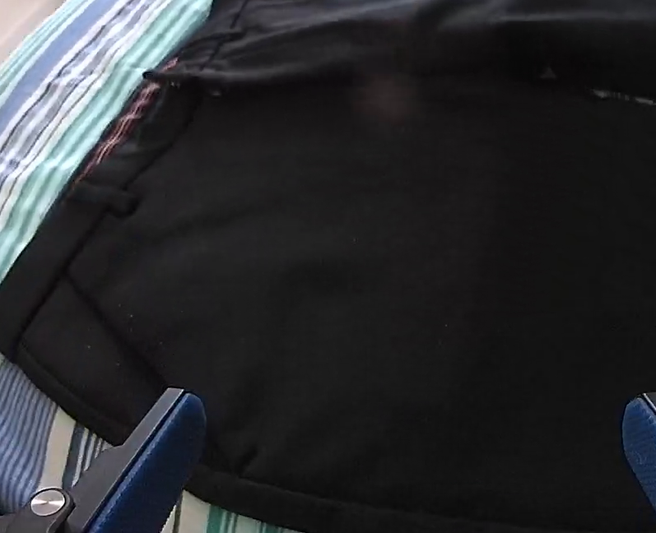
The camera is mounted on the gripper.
Could you estimate how far the spot at (x=234, y=238) is from the camera?
Answer: 22.1 cm.
Out of the spot at (x=613, y=110) and the spot at (x=106, y=520), which one is the farther away?
Answer: The spot at (x=613, y=110).
Farther one, the spot at (x=146, y=259) or the spot at (x=22, y=67)?
Answer: The spot at (x=22, y=67).
